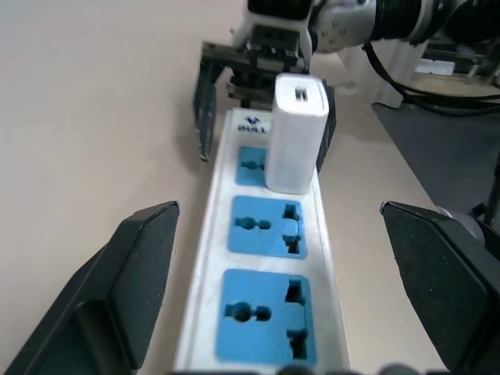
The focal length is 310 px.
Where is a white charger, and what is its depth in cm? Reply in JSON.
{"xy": [301, 109], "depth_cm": 12.9}
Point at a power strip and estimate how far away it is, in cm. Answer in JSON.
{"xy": [262, 308], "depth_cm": 11.0}
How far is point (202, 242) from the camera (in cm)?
13.0
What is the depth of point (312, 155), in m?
0.141
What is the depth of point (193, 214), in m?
0.195
